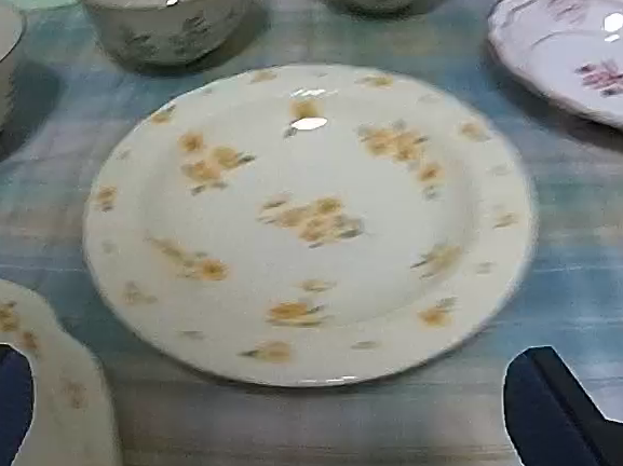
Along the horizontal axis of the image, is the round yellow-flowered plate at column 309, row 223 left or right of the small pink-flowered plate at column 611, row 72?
Left.
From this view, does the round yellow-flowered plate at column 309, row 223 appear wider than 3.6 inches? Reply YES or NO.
YES.
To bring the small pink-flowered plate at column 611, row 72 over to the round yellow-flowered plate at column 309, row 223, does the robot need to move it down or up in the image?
Down.
